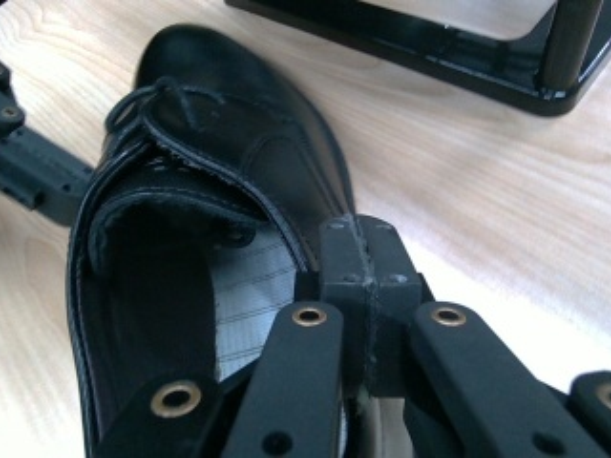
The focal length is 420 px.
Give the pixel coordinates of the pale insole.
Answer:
(251, 287)

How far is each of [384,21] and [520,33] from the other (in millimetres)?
78

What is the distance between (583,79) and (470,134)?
5.7 centimetres

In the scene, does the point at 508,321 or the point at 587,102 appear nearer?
the point at 508,321

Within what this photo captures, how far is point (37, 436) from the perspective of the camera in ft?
0.646

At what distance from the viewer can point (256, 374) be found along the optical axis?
6.0 centimetres

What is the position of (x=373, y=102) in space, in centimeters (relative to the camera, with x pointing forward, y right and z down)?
(23.7, 3.9, -7.3)

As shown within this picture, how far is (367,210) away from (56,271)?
182 millimetres

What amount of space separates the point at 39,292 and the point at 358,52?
23.8 centimetres

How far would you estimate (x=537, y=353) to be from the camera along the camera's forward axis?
154mm

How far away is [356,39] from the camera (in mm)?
257

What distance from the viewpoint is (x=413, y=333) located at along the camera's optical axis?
0.074 m

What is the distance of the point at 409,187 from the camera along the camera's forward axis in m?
0.203

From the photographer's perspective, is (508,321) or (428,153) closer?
(508,321)

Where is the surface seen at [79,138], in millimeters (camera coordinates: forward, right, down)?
(297, -160, -64)

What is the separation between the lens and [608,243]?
0.165m

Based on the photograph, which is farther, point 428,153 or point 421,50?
point 421,50

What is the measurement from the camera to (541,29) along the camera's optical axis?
0.689 feet
